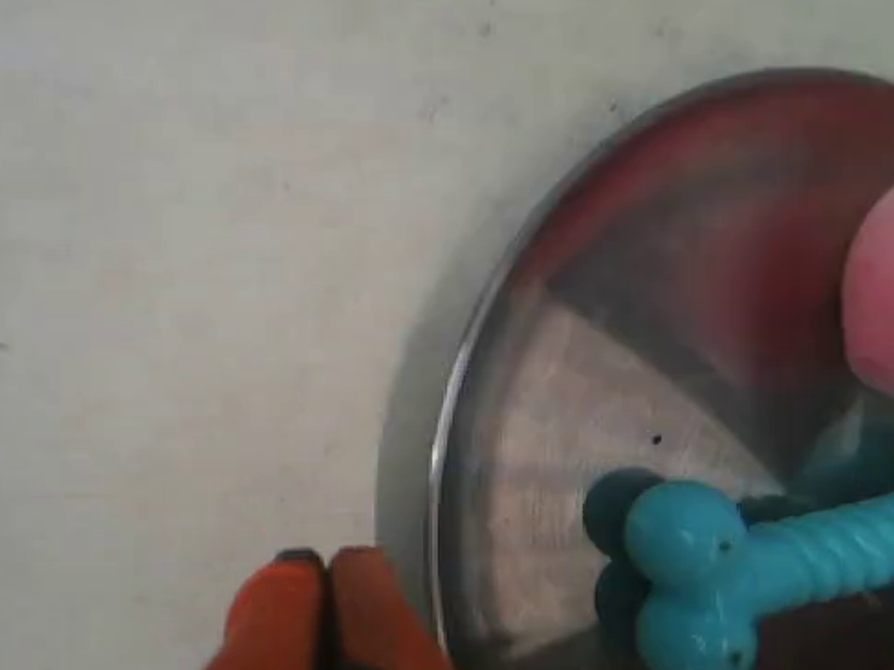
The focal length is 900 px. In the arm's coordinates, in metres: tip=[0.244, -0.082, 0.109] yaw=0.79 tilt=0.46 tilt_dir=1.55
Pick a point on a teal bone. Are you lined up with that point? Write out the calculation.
Teal bone: pixel (766, 572)
Spot straight below the gripper: (172, 477)
Offset right in the picture ~ 0.151 m
Offset up in the picture ~ -0.026 m
Picture right, in the arm's axes = (cos(yaw), sin(yaw)) = (cos(0.79), sin(0.79)) = (0.704, 0.710)
Picture up, in the arm's axes = (-sin(yaw), cos(yaw)) = (-0.710, 0.704)
Move = offset right * picture right + offset up * picture up = 0.151 * (0.704, 0.710) + (-0.026) * (-0.710, 0.704) = (0.125, 0.089) m
New position = tip + move = (0.244, -0.082) + (0.125, 0.089) = (0.369, 0.007) m
Distance to move = sqrt(0.125**2 + 0.089**2) = 0.153 m
Lined up (within 0.02 m)? 0.153 >= 0.02, so no
